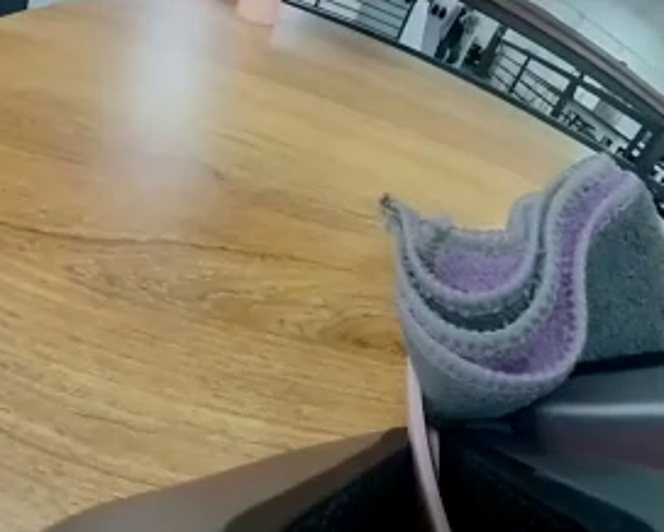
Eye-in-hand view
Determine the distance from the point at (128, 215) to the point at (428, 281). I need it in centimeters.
Roughly 13.6cm.
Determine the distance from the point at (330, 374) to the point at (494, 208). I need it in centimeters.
Roughly 20.9cm.
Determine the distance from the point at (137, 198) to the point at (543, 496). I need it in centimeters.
Roughly 18.3cm.
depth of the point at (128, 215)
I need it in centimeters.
It's about 15.6cm away.
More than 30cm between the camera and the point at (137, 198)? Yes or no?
No.
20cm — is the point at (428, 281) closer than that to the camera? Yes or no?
Yes.
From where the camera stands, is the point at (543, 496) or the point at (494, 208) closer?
The point at (543, 496) is closest.
